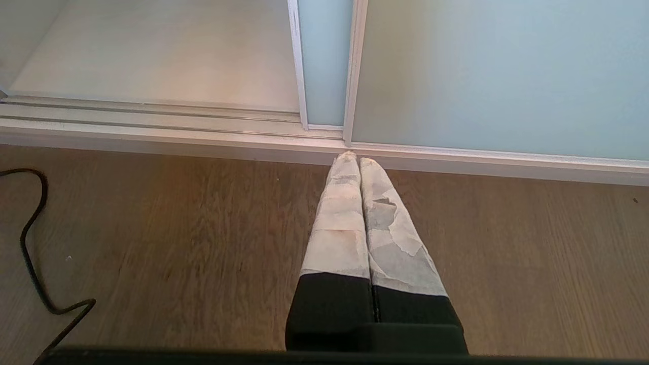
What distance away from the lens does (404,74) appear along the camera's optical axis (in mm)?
535

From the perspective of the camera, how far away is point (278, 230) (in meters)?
0.723

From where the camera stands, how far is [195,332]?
63.3cm

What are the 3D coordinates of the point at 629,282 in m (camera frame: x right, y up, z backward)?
(0.653, -0.212, -0.694)

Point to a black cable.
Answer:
(24, 241)

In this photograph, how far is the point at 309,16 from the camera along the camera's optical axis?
49.4 cm

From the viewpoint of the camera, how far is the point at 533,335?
64.4 centimetres

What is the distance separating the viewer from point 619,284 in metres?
0.691

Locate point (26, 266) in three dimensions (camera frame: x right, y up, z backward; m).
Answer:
(-0.630, -0.175, -0.680)

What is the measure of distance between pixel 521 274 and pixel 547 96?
37.2 cm

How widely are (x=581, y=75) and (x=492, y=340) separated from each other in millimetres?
503

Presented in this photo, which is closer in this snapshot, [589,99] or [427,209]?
[589,99]

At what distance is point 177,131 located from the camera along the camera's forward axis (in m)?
0.753

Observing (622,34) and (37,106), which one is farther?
(37,106)

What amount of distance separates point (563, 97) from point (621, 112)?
12.8 centimetres

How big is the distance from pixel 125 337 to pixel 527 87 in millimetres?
862

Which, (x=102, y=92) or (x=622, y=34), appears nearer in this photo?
(x=622, y=34)

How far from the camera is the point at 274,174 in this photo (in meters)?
0.783
